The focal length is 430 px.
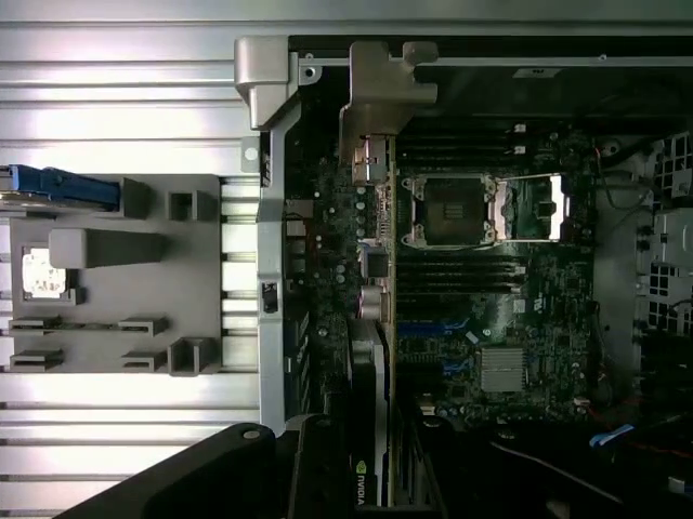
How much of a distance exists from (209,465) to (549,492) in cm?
7.1

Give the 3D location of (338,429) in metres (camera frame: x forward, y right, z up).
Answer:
(0.106, -0.002, -0.041)

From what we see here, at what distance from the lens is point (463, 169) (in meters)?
0.42

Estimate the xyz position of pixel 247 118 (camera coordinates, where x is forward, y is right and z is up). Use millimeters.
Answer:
(438, -101, 151)

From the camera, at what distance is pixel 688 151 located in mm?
389

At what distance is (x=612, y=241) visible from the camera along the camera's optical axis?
43.8 centimetres

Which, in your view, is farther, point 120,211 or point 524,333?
point 524,333

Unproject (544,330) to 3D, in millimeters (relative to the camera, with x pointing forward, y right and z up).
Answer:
(432, 202, -67)

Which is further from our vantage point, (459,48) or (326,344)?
(326,344)

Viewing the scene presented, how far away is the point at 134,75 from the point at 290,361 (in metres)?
0.34

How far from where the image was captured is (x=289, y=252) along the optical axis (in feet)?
1.35

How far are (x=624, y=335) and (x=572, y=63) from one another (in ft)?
1.01

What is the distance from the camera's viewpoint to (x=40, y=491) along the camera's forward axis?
465 mm

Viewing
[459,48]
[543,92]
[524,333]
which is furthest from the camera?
[524,333]

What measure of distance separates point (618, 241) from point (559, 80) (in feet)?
0.68

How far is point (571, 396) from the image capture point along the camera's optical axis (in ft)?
1.43

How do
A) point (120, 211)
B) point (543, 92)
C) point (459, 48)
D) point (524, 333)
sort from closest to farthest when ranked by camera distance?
point (459, 48)
point (543, 92)
point (120, 211)
point (524, 333)

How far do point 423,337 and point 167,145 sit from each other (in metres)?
0.33

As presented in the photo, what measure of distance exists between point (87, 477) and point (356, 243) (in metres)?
0.39

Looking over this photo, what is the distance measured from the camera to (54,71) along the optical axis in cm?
43.9

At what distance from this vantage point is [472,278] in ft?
1.40

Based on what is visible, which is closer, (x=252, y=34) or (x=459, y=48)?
(x=459, y=48)

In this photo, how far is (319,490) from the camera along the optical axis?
77mm
